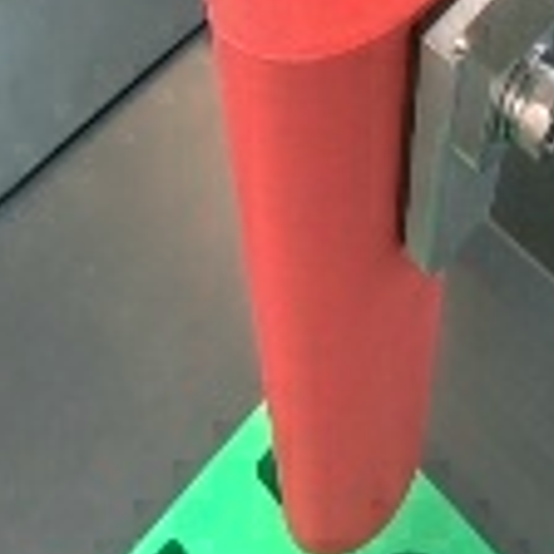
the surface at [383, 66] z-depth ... 4.2 inches.
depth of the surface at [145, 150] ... 21.1 inches.
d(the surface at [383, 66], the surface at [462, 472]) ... 13.1 inches.
